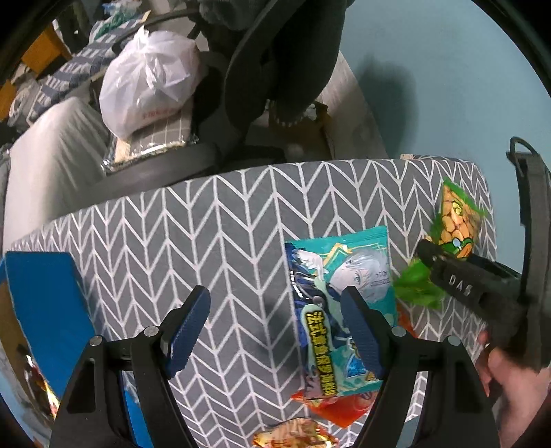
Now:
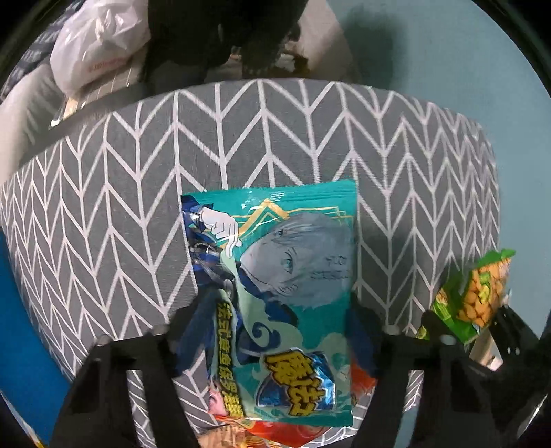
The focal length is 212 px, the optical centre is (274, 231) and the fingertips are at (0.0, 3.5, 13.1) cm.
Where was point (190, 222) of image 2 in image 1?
[292, 259]
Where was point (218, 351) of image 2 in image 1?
[313, 347]
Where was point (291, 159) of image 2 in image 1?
[349, 219]
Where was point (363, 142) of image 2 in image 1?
[390, 202]
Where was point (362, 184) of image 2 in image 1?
[390, 230]
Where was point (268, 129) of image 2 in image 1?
[335, 199]
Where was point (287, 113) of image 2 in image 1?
[345, 188]
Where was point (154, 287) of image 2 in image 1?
[260, 305]
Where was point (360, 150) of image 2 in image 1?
[388, 208]
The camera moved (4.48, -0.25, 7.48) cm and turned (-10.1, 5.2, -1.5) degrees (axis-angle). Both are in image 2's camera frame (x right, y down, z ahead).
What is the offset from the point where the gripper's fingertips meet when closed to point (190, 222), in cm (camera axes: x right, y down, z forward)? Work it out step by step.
Same point in image 1: (292, 259)
Lens distortion: small
Corrected for the turn = (292, 259) rotated by (10.1, -5.2, 1.5) degrees = (272, 222)
Disparity in x = 272 - 190 = 82 px
Pixels from centre = 272 - 274 = -2 px
Depth = (focal length × move right - pixels from centre × move ahead) / disparity = (212 × 4.48 - (-2) × 7.48) / 82 = (949.76 - (-14.96)) / 82 = 964.72 / 82 = 11.8 cm
Right of the camera ≈ -4.9 cm
Down from the camera ≈ -0.5 cm
From the fingertips = (right, down, depth) - fingertips = (-4.9, -0.5, 11.8) - (0.0, 3.5, 13.1) = (-4.9, -4.0, -1.3) cm
Between the fingers? no
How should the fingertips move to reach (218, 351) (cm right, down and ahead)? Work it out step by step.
Same point in image 1: (313, 347)
Lens distortion: too large to triangulate
Estimated depth ≈ 9.5 cm
Right of the camera ≈ -2.9 cm
Down from the camera ≈ 6.3 cm
From the fingertips = (right, down, depth) - fingertips = (-2.9, 6.3, 9.5) - (0.0, 3.5, 13.1) = (-2.9, 2.8, -3.6) cm
Between the fingers? maybe
